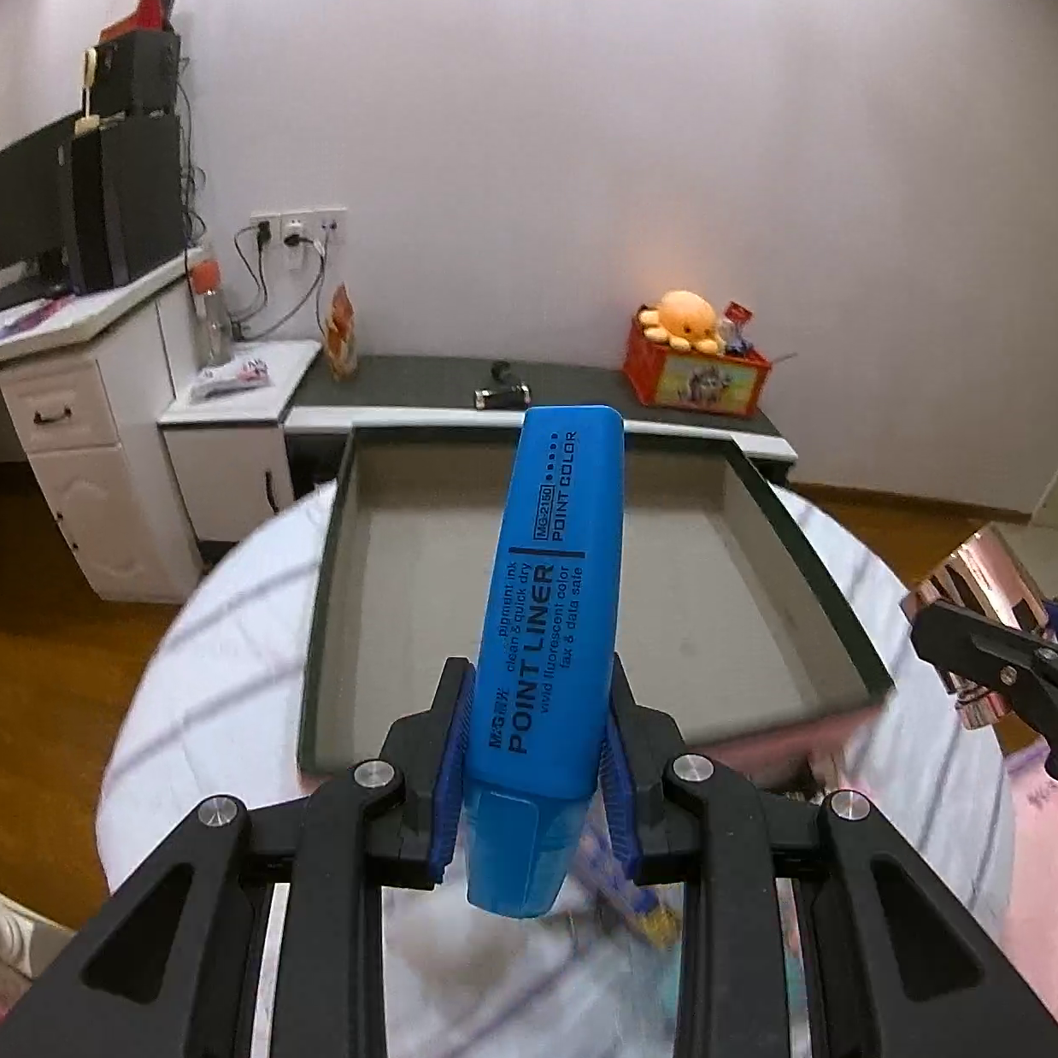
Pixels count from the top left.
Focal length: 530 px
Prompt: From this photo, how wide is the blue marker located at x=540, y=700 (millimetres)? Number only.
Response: 26

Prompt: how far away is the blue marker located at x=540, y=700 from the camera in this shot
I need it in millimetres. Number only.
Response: 98

